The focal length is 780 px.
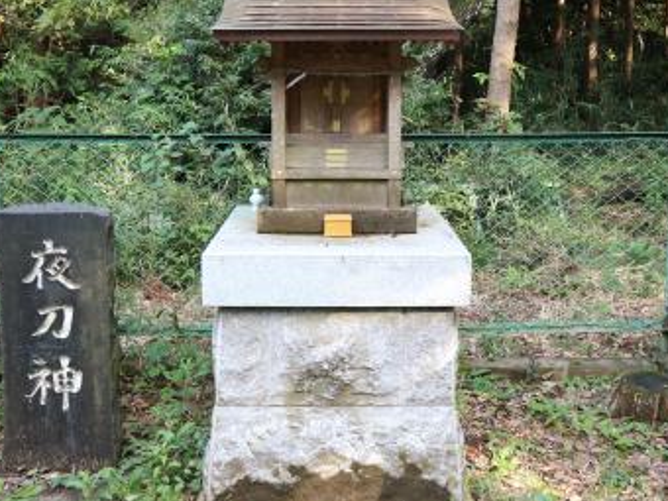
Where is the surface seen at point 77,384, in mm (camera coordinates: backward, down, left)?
(-3685, 615, 1189)

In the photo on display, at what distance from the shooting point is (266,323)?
11.0 ft

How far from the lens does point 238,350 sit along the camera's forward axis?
11.1 ft

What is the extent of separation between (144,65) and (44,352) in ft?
16.0

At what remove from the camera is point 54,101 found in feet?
35.0

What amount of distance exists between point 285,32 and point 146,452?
6.87 ft

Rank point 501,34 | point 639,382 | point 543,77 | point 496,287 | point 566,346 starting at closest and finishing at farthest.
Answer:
1. point 639,382
2. point 566,346
3. point 496,287
4. point 501,34
5. point 543,77

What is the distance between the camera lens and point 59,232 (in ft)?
11.8

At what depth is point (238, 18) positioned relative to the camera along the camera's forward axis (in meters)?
3.24

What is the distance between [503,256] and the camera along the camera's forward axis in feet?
22.9

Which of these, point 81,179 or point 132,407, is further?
point 81,179

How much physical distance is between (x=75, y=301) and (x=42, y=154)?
3295 mm

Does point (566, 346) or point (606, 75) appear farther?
point (606, 75)

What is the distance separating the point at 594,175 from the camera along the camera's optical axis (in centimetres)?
817

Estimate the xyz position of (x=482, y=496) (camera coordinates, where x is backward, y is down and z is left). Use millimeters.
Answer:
(-3543, 1091, -664)

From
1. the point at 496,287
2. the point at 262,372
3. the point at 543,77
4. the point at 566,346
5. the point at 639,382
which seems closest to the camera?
the point at 262,372

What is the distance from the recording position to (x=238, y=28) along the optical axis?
10.4ft

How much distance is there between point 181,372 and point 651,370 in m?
2.85

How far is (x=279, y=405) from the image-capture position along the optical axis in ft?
11.2

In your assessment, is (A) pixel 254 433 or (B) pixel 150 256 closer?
(A) pixel 254 433

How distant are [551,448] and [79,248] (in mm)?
2512

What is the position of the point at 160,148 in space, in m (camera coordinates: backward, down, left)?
(-5.81, -0.77, 1.30)

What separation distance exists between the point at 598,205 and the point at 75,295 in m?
5.96
